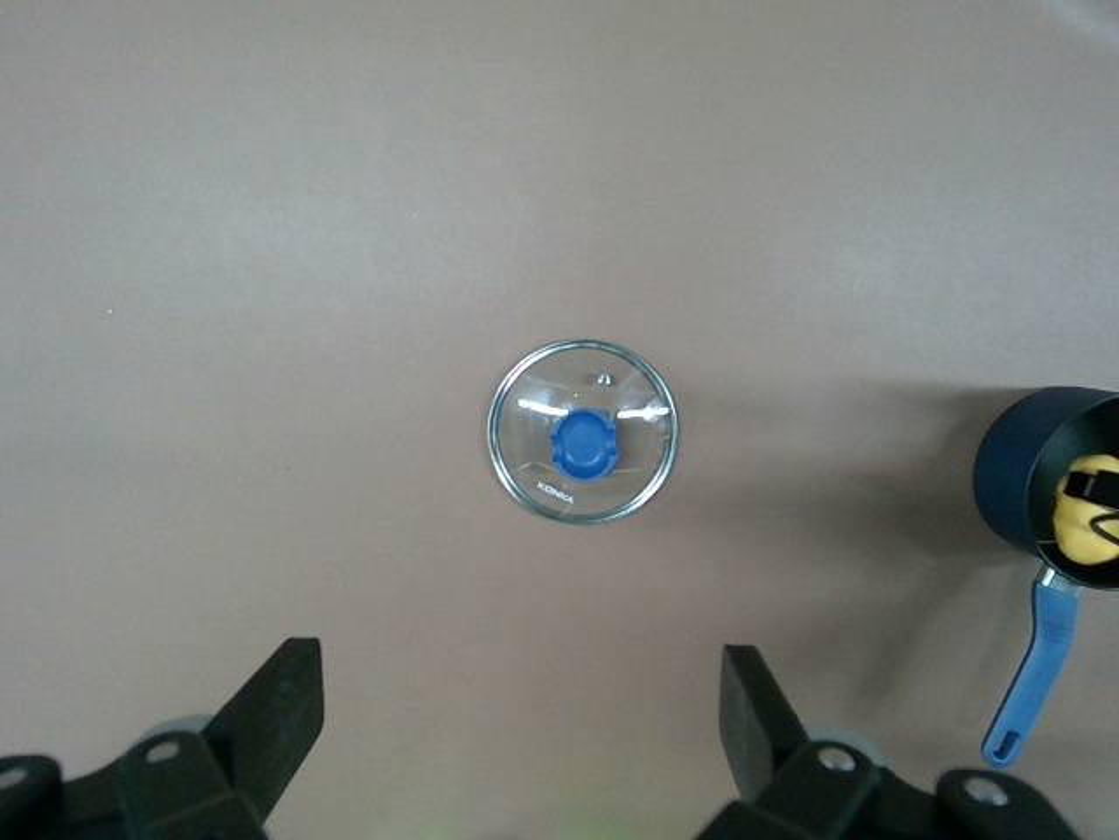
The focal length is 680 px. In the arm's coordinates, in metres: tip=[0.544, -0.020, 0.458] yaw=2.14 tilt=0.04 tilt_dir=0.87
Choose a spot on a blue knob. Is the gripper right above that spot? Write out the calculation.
Blue knob: at (584, 436)
Spot straight below the gripper: (547, 429)
Error right in the picture: about 0.032 m
Error up in the picture: about 0.002 m
Picture right, in the arm's axes = (cos(yaw), sin(yaw)) = (cos(2.14), sin(2.14)) = (-0.539, 0.842)
Picture up, in the arm's axes = (-sin(yaw), cos(yaw)) = (-0.842, -0.539)
Move = error right * picture right + error up * picture up = 0.032 * (-0.539, 0.842) + 0.002 * (-0.842, -0.539) = (-0.019, 0.026) m
Target = tip + move = (0.544, -0.020) + (-0.019, 0.026) = (0.525, 0.006) m
Distance to move = sqrt((-0.019)^2 + 0.026^2) = 0.032 m
Lined up (within 0.02 m)? 0.032 >= 0.02, so no
